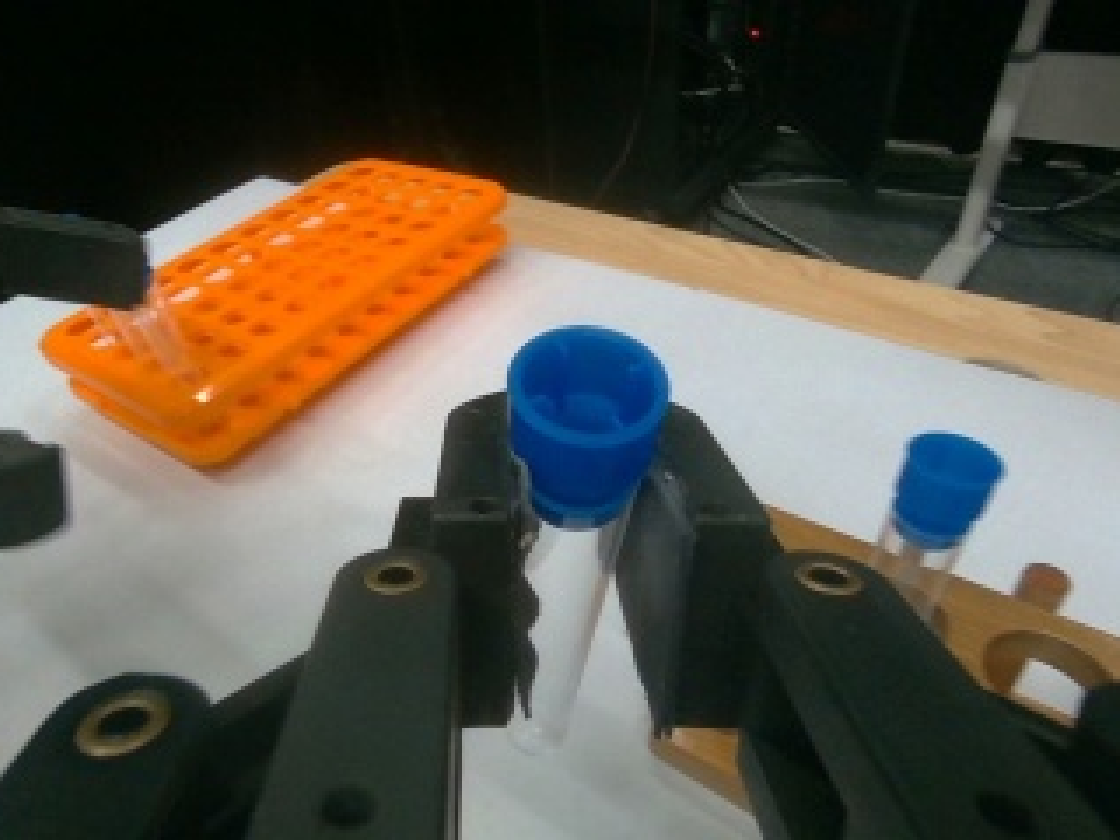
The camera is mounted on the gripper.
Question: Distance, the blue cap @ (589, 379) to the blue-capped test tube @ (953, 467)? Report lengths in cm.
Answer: 9.5

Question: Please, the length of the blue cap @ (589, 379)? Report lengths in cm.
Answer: 2.1

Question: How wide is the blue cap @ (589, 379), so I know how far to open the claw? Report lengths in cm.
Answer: 1.5

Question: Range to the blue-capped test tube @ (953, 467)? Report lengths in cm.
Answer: 13.9

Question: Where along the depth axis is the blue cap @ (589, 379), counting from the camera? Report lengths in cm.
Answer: 8.2

